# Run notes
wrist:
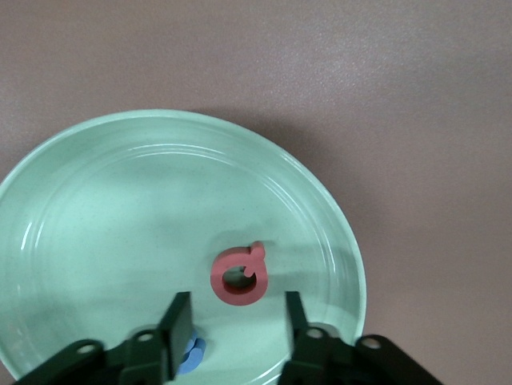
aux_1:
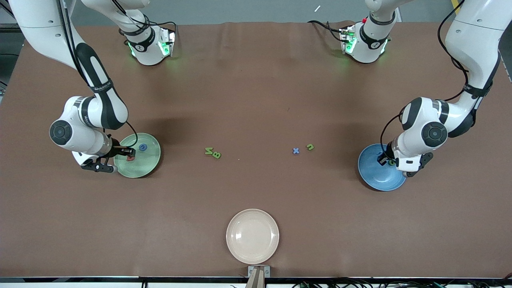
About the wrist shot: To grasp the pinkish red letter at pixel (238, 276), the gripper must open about 31 millimetres.
